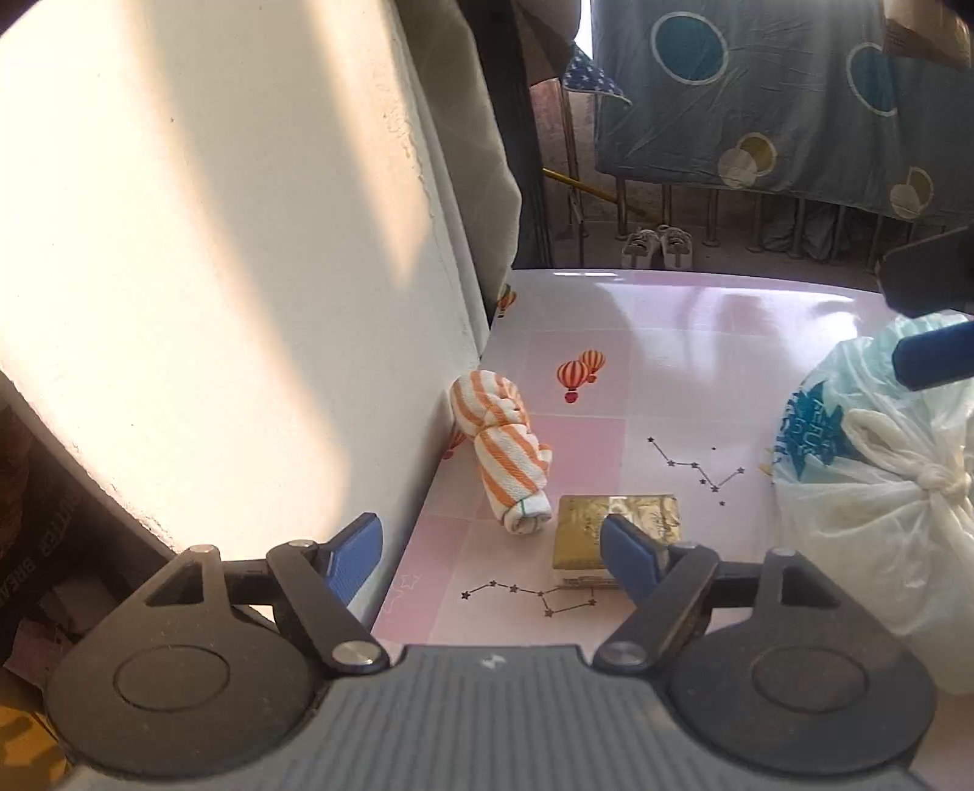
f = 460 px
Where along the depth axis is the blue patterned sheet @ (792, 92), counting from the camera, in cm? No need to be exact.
78 cm
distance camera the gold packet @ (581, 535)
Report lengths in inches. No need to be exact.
10 in
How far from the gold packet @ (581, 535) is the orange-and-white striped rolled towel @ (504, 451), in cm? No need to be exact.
8 cm
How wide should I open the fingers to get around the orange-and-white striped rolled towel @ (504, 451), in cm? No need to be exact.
4 cm
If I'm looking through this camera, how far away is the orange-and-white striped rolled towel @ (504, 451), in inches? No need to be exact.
12 in
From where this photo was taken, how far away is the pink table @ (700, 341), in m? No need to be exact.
0.38 m
